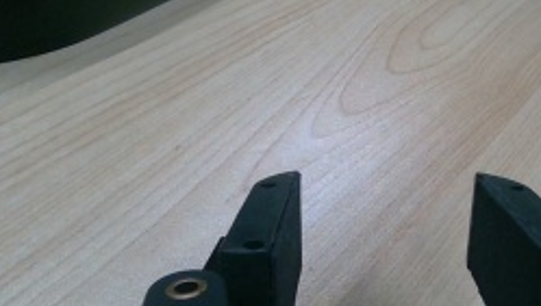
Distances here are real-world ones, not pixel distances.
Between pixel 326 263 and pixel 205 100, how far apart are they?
2.93 inches

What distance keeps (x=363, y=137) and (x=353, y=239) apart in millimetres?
40

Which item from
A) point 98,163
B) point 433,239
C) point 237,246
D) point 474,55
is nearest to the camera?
point 237,246

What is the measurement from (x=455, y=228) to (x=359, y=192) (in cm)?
3.1

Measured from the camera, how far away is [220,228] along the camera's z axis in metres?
0.139

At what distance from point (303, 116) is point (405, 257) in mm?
62

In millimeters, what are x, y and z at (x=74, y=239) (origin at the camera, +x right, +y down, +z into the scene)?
(-53, 24, 138)

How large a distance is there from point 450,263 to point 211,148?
8.3cm

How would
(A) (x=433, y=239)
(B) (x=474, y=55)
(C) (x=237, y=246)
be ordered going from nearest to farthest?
(C) (x=237, y=246)
(A) (x=433, y=239)
(B) (x=474, y=55)

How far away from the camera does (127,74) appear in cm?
18.0

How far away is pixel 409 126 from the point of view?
16.2cm

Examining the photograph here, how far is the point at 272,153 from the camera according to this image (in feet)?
0.512

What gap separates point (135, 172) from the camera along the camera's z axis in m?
0.152

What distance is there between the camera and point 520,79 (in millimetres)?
178

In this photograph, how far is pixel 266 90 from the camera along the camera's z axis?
174 mm

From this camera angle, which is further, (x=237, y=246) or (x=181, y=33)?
(x=181, y=33)

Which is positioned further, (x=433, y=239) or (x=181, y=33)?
(x=181, y=33)

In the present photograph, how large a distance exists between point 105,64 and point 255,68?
54mm

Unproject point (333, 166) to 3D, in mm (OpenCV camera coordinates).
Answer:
(21, 4, 152)

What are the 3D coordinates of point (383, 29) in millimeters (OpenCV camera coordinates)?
(48, -52, 197)

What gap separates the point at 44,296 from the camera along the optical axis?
0.128m

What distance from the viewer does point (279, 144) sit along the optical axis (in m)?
0.158
